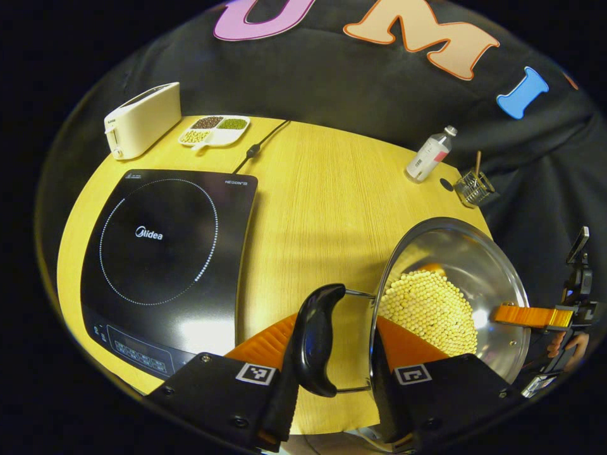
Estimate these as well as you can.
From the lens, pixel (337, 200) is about 0.363 m away.
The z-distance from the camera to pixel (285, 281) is 0.267 m.
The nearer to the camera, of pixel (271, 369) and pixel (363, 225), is pixel (271, 369).
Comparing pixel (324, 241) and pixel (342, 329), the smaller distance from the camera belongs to pixel (342, 329).
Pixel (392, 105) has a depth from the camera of 0.396 m.
